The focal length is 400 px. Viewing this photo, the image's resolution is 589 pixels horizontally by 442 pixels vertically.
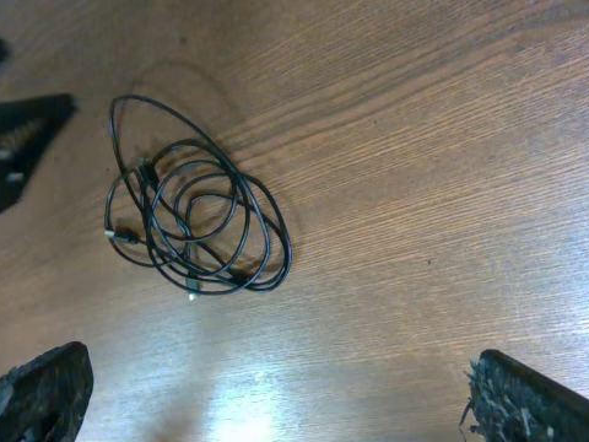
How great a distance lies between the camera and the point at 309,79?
277 millimetres

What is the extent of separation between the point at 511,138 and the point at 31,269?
0.48 metres

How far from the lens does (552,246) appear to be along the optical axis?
252 mm

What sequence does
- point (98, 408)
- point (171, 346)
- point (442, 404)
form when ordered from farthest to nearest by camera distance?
1. point (98, 408)
2. point (171, 346)
3. point (442, 404)

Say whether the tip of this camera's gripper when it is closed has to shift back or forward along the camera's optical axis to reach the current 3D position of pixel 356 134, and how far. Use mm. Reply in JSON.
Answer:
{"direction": "forward", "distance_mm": 181}

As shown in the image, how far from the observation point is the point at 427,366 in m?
0.30

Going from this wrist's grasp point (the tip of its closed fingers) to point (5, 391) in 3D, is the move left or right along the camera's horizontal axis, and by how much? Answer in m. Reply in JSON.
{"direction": "left", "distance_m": 0.048}

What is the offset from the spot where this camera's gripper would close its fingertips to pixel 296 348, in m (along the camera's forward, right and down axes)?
(0.246, 0.004, 0.074)

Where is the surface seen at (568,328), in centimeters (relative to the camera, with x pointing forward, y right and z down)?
(26.2, 17.9, 7.0)

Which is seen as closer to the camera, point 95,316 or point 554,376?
point 554,376

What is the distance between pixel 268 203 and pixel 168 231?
0.10 m

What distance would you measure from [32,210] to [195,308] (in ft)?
0.69

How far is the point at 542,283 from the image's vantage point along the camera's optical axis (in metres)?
0.26

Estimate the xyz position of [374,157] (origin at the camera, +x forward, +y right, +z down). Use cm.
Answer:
(27.6, 5.5, -4.3)

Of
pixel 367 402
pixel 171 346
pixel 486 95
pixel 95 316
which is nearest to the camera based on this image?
pixel 486 95

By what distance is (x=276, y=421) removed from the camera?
371 millimetres

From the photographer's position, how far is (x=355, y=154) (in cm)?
28.0

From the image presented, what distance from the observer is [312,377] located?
0.34 metres

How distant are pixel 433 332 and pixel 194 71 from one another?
26.7cm

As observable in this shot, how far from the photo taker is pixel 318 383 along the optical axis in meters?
0.34

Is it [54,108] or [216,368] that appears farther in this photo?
[216,368]

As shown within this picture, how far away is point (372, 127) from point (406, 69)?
0.04 meters

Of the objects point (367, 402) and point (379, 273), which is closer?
point (379, 273)

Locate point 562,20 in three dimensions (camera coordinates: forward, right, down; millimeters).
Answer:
(221, 148, -111)

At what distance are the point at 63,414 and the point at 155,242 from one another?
0.29 m

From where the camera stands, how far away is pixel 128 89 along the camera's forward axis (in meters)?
0.33

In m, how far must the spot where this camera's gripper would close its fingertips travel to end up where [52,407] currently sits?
0.05
